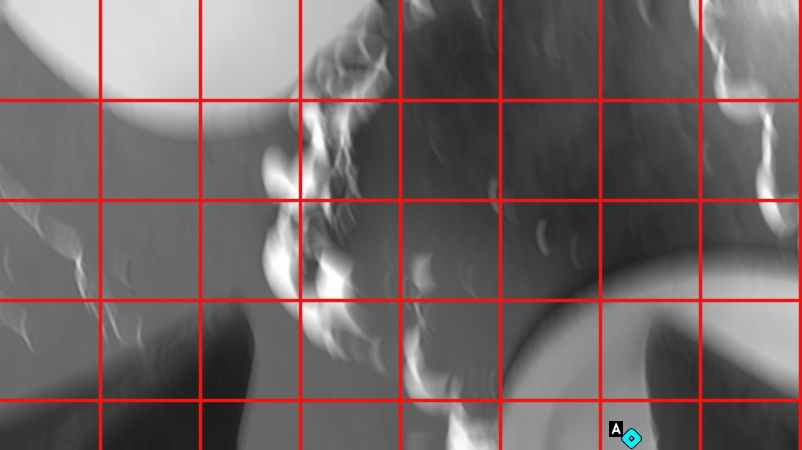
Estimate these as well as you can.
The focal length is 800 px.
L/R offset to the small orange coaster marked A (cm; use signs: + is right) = 3.8
